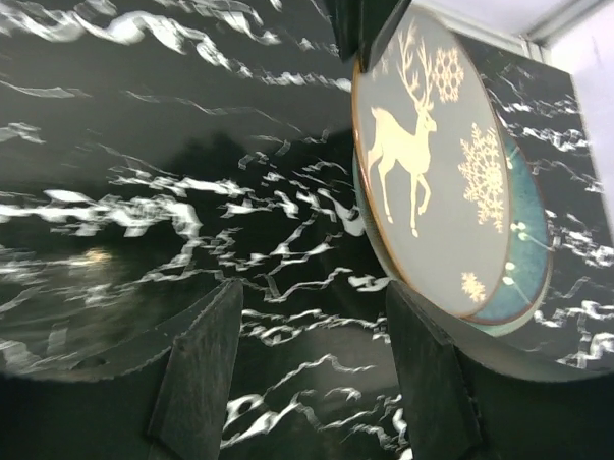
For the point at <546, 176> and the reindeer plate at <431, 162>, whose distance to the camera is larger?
The point at <546, 176>

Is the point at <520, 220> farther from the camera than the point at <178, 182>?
Yes

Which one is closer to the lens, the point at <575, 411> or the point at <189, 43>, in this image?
The point at <575, 411>

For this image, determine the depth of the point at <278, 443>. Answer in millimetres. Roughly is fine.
256mm

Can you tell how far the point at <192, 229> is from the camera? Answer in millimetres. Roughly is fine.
267mm

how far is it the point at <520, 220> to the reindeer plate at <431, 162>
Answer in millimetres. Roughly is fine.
133mm

